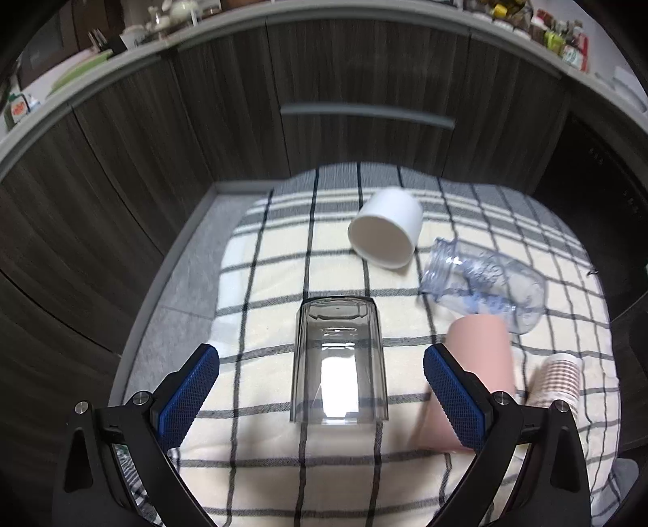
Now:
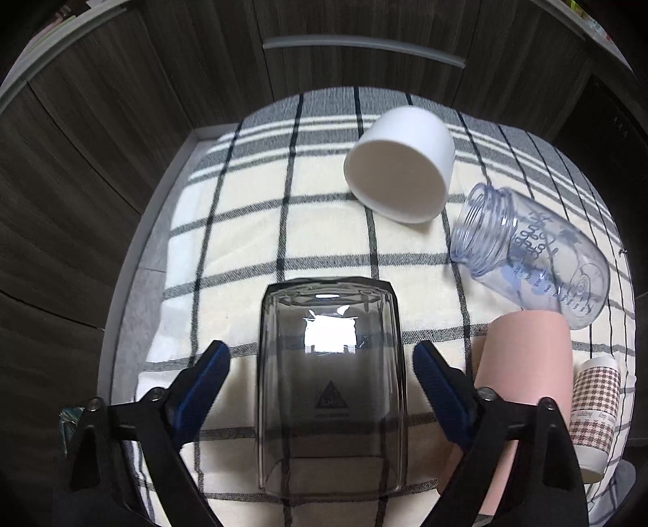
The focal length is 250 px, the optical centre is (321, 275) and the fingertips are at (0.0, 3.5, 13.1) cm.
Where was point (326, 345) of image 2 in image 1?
[335, 346]
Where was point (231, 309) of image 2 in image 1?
[270, 323]
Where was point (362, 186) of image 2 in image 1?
[359, 245]
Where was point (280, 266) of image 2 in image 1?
[305, 296]
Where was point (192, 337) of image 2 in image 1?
[240, 341]
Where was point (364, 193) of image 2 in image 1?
[361, 249]
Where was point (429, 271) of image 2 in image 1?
[406, 300]
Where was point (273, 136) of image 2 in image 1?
[297, 205]
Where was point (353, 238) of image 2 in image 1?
[354, 279]
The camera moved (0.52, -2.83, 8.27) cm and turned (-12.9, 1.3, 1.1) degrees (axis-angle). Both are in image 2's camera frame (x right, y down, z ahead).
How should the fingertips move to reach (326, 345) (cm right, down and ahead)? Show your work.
Match in image 1: (335, 346)
Lens distortion: small
Corrected for the turn = (335, 346) rotated by (12.9, -1.3, -1.1) degrees = (330, 288)
Shift in y = 288 − 345 = -57 px
Pixels from centre = 288 − 275 = 13 px
Depth = (focal length × move down − pixels from centre × move ahead) / shift = (250 × (-2.83) − 13 × 8.27) / (-57) = (-707.5 − 107.51) / (-57) = -815.01 / (-57) = 14.3 cm
Right of the camera ≈ 0.3 cm
Down from the camera ≈ 4.2 cm
From the fingertips = (right, down, depth) − fingertips = (0.3, 4.2, 14.3) − (0.0, 3.5, 13.1) = (0.3, 0.7, 1.2) cm
Between the fingers? maybe
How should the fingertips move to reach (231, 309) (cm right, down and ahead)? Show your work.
Match in image 1: (270, 323)
Lens distortion: small
Corrected for the turn = (270, 323) rotated by (12.9, -1.3, -1.1) degrees = (265, 267)
Shift in y = 267 − 309 = -42 px
Pixels from centre = 267 − 275 = -8 px
Depth = (focal length × move down − pixels from centre × move ahead) / shift = (250 × (-2.83) − (-8) × 8.27) / (-42) = (-707.5 − (-66.16)) / (-42) = -641.34 / (-42) = 15.3 cm
Right of the camera ≈ -5.9 cm
Down from the camera ≈ 2.2 cm
From the fingertips = (right, down, depth) − fingertips = (-5.9, 2.2, 15.3) − (0.0, 3.5, 13.1) = (-5.9, -1.3, 2.2) cm
Between the fingers? no
